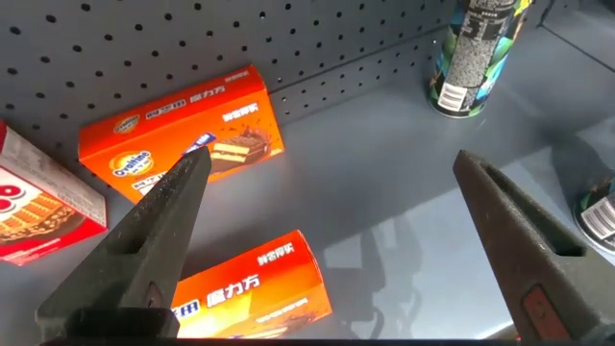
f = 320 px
Report the point-to-point distance between the point at [332, 257] and the point at [296, 134].
(1) 10.7 centimetres
(2) 23.7 centimetres
(3) 7.2 centimetres
(4) 15.9 centimetres
4
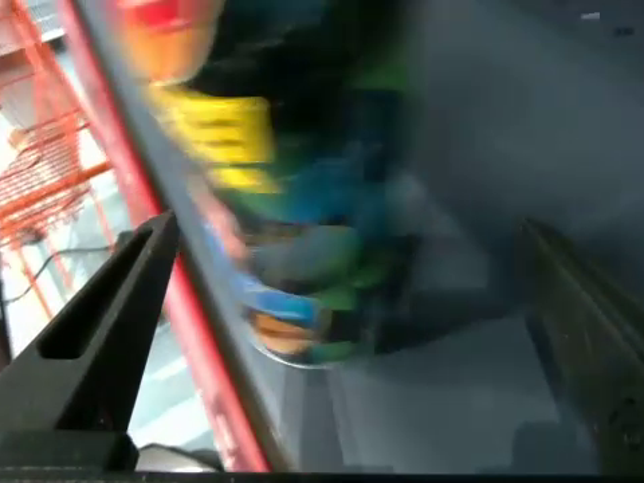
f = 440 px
Report the point-to-point distance between the point at [336, 213] and the point at [489, 61].
(1) 27.4 centimetres
(2) 78.6 centimetres
(3) 46.4 centimetres
(4) 133.2 centimetres
1
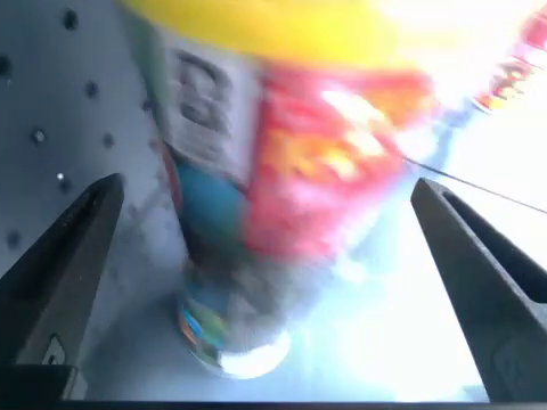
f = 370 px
Report the point-to-point distance between the point at [509, 198] and the point at [399, 339].
(1) 32.7 centimetres
(2) 129.6 centimetres
(3) 65.1 centimetres
(4) 16.5 centimetres
4
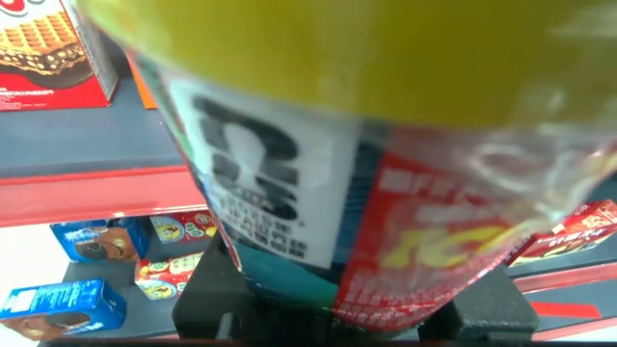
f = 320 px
Report the point-to-point distance between the point at [119, 104] and the point at [32, 24].
(1) 4.4 centimetres
(2) 8.1 centimetres
2
